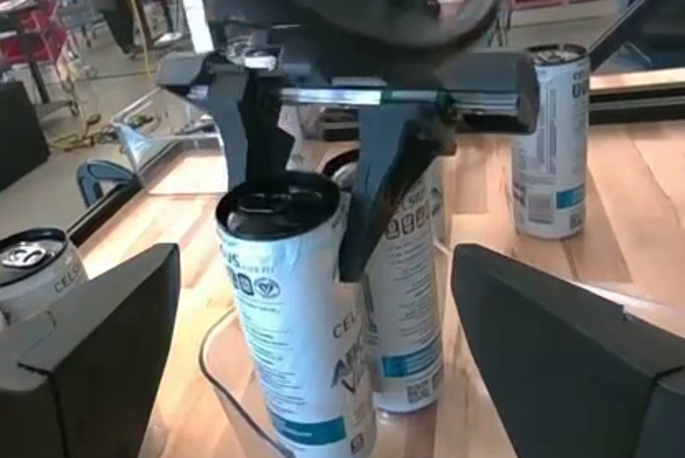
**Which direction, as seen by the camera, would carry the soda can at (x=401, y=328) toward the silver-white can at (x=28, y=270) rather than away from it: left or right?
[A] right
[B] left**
[B] left

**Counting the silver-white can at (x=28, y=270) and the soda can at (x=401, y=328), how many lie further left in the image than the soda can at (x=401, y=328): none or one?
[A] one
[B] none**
[A] one

